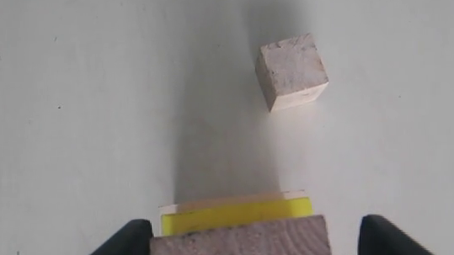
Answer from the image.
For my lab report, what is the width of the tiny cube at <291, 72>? 1.9 inches, roughly.
